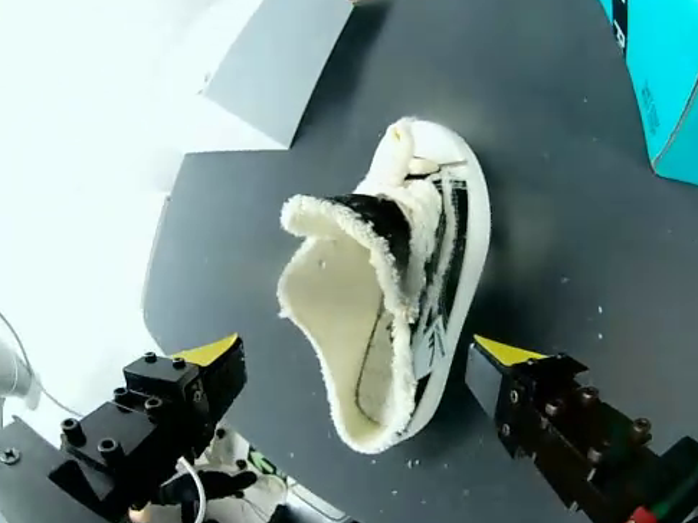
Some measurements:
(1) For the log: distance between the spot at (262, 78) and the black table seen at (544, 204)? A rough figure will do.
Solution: 33 centimeters
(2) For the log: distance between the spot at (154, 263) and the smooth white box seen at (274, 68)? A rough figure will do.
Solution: 48 centimeters
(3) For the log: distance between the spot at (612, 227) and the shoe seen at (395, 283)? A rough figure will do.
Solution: 18 centimeters
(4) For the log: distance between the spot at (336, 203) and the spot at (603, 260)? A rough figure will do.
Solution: 20 centimeters
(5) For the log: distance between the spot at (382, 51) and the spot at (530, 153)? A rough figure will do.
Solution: 24 centimeters
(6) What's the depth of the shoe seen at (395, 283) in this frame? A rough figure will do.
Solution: 13 centimeters
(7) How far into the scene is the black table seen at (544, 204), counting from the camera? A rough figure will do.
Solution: 20 centimeters
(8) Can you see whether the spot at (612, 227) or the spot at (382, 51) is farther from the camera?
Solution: the spot at (382, 51)
